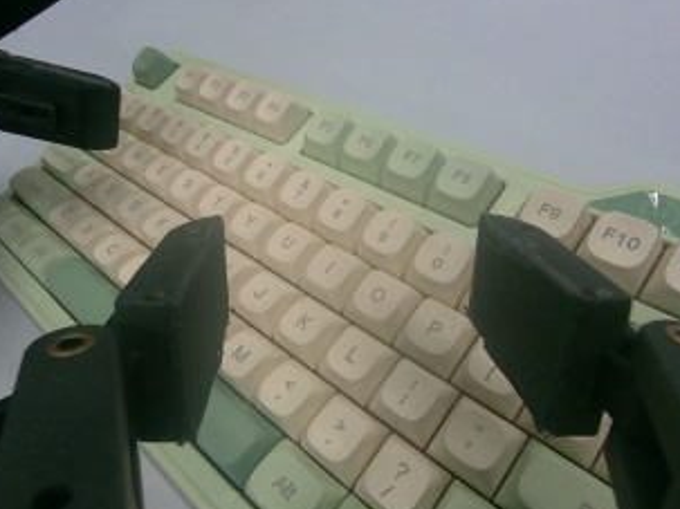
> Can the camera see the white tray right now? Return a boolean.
False
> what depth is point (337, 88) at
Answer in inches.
10.1
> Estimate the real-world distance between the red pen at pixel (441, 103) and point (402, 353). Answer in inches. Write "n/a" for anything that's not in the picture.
n/a
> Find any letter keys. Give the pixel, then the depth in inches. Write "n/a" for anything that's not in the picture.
(351, 308), 5.8 inches
